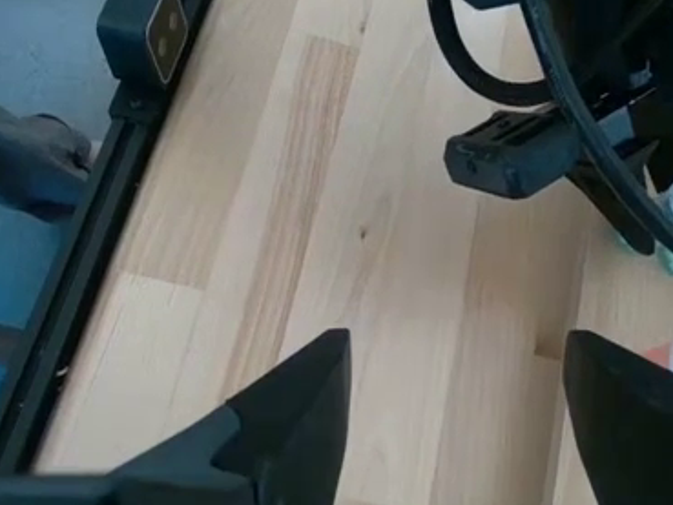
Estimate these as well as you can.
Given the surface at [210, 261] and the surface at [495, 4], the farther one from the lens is the surface at [210, 261].
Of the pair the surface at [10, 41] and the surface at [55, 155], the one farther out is the surface at [10, 41].
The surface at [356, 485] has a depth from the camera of 30 centimeters.
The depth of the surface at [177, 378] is 31 centimeters.
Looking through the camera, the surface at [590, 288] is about 30 centimeters away.
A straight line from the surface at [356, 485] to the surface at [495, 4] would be 23 centimeters long.
